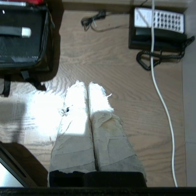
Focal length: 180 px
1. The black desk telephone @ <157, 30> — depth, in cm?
72.7cm.
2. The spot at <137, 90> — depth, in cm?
74.7cm.
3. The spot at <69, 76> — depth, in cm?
71.0cm.
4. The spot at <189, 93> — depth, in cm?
73.3cm.
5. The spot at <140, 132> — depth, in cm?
72.5cm.
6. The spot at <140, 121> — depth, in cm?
73.1cm.
